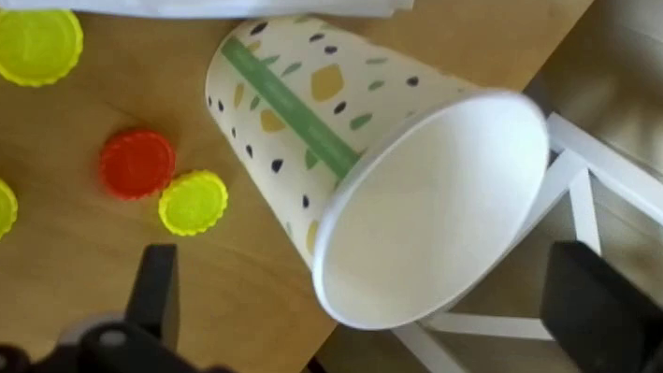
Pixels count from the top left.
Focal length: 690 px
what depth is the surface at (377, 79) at approx. 21.0 cm
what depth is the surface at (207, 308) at approx. 34.8 cm
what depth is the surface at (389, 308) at approx. 23.7 cm
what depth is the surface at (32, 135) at approx. 24.1 cm
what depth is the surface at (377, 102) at approx. 20.1 cm
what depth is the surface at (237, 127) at approx. 24.7 cm
